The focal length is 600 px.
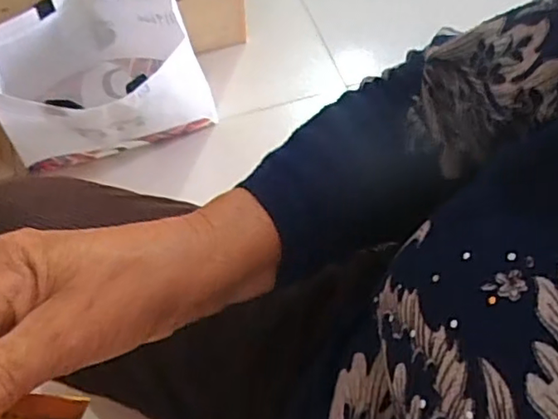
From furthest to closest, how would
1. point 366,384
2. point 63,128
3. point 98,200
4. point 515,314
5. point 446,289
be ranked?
point 63,128 → point 98,200 → point 366,384 → point 446,289 → point 515,314

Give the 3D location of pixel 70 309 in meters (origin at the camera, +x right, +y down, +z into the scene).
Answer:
(-0.077, 0.036, 0.221)

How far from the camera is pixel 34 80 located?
99.4 cm

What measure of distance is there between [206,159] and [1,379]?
0.82 m

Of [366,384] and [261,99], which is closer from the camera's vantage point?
[366,384]

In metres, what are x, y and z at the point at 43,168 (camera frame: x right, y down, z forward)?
(-0.403, -0.070, 1.012)

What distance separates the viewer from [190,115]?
0.99 metres

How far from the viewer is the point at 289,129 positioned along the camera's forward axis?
3.517 ft

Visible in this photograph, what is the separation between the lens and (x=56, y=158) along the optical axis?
3.222ft

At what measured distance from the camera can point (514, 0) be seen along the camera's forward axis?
98.32 inches

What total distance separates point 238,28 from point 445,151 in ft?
3.11

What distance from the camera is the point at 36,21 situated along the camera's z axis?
905 millimetres

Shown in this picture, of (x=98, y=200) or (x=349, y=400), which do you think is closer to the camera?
(x=349, y=400)

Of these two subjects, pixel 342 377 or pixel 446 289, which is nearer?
pixel 446 289

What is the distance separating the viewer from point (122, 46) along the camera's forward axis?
3.485 ft

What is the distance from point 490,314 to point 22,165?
959 mm

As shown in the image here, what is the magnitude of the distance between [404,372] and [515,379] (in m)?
0.05

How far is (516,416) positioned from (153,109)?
2.449 ft

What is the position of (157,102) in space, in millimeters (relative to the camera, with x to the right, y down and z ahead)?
(-180, -158, 868)

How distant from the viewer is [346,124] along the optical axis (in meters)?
0.34

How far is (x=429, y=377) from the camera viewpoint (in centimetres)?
23.1

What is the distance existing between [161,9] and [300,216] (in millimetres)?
723

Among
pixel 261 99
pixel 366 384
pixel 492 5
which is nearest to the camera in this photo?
pixel 366 384
